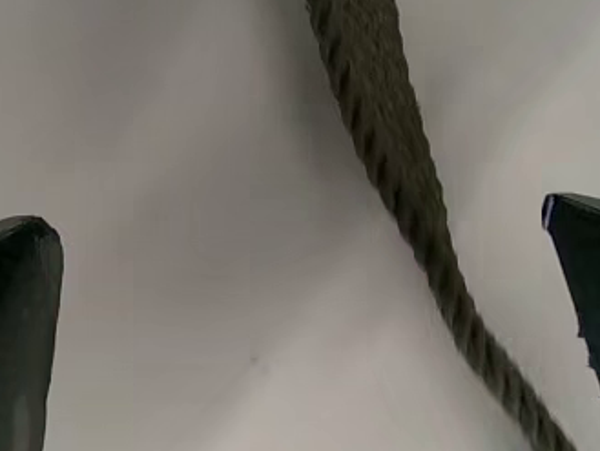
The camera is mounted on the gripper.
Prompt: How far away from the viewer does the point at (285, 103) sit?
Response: ~12.6 centimeters

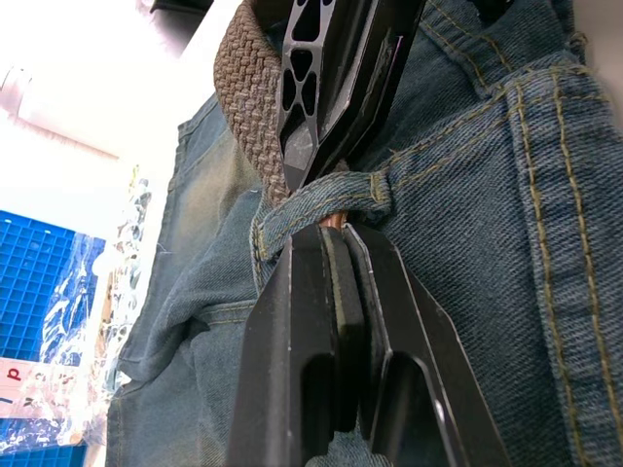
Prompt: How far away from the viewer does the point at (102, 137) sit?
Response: ~59.2 centimeters

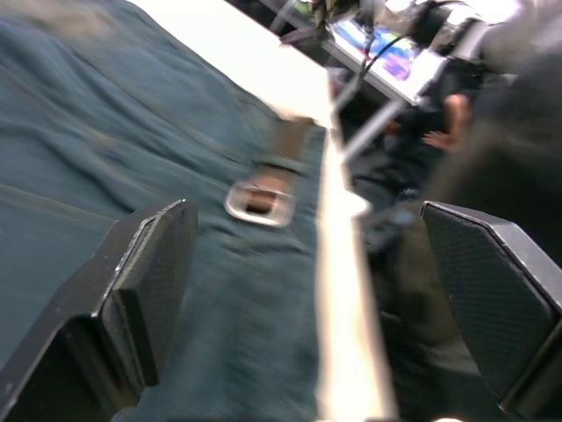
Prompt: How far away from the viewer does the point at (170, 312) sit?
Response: ~7.7 centimeters

